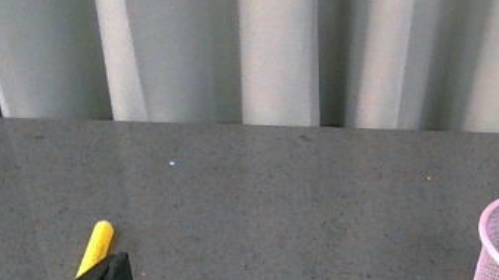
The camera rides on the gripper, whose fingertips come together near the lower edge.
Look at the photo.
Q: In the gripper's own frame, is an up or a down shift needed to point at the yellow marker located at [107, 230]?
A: Down.
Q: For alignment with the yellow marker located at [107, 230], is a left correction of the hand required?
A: Yes.
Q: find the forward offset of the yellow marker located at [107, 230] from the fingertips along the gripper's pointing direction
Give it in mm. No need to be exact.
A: About 303 mm.
